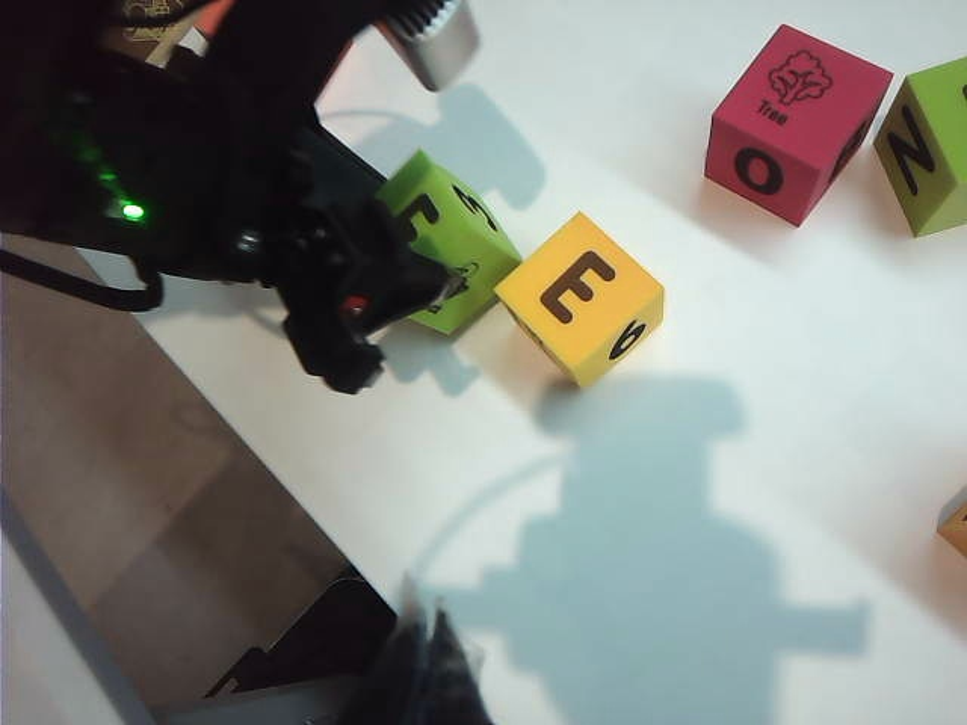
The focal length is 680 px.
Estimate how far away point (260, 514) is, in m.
1.178
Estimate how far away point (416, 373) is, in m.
0.342
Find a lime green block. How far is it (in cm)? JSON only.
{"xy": [458, 233], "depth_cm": 28.2}
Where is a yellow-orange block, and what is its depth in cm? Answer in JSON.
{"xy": [579, 295], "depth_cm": 28.1}
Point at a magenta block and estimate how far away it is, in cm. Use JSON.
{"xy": [793, 120], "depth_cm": 27.7}
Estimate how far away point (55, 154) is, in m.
0.171
